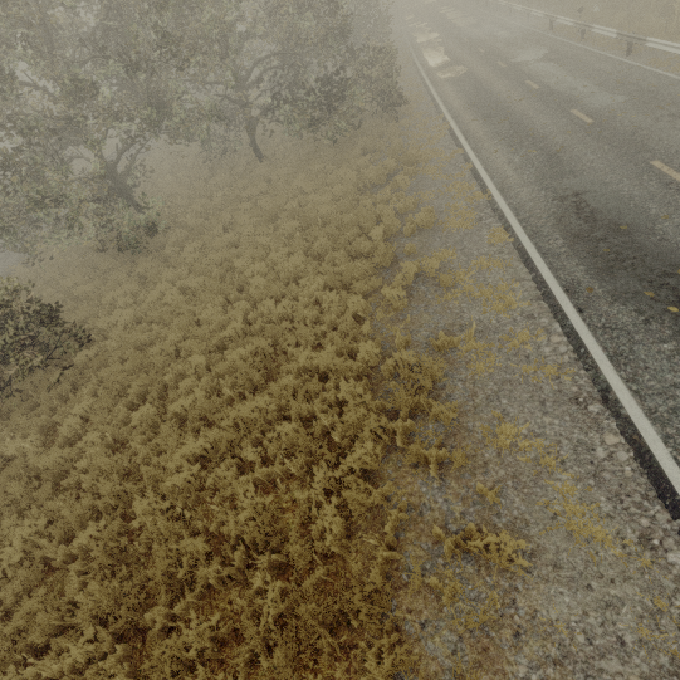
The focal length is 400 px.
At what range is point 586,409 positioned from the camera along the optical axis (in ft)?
20.3

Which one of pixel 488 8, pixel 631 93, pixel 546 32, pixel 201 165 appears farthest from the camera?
pixel 488 8

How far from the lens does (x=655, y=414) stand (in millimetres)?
5712

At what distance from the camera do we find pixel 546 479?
564 cm

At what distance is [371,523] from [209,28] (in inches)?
545

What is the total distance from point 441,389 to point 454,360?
712mm

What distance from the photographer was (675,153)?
1009cm

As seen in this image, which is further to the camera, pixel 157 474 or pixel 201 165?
pixel 201 165

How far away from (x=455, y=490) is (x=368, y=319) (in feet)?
14.1

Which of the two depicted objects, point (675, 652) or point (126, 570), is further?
point (126, 570)

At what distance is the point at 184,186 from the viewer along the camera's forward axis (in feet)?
64.8

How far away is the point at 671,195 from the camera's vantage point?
8928 mm

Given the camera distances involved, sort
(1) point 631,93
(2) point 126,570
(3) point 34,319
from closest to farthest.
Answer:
(2) point 126,570 → (3) point 34,319 → (1) point 631,93

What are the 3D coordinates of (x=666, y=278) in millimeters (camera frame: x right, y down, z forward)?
(5817, -1122, 7306)

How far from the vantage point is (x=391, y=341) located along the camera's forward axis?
8.39 m

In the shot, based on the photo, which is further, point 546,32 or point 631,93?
point 546,32

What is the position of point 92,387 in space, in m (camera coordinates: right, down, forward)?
(-6.09, 1.15, 9.75)

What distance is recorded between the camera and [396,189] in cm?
1364

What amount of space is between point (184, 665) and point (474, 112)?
19.3 m

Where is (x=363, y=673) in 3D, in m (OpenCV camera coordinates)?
(0.26, 3.75, 4.74)

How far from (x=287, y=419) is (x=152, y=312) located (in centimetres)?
605

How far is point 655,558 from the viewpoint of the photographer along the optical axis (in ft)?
15.5

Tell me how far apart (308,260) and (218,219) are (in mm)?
6019
